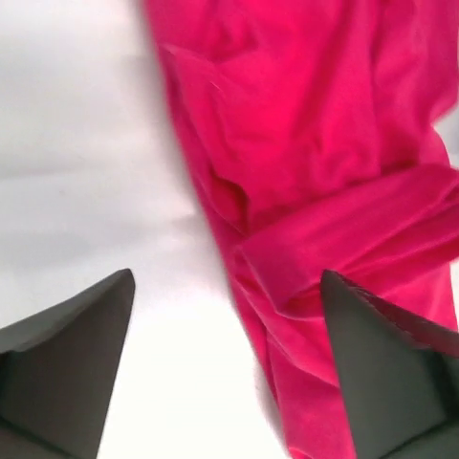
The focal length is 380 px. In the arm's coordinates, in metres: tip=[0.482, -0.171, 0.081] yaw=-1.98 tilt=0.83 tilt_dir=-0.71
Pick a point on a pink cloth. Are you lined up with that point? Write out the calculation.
Pink cloth: at (323, 124)
Spot straight below the gripper: (186, 258)
Gap right in the image ≈ 0.069 m
Gap up in the image ≈ 0.072 m
Image right, in the arm's axes = (cos(yaw), sin(yaw)) = (cos(-1.98), sin(-1.98)) = (-0.398, -0.917)
Image up, in the arm's axes = (-sin(yaw), cos(yaw)) = (0.917, -0.398)
Move = gap right × image right + gap up × image up = 0.069 × (-0.398, -0.917) + 0.072 × (0.917, -0.398) = (0.039, -0.092) m
Goal = tip + move = (0.482, -0.171) + (0.039, -0.092) = (0.521, -0.263) m
Distance to move = √(0.039² + (-0.092)²) = 0.100 m
Lined up (within 0.02 m)? 0.100 ≥ 0.02, so no
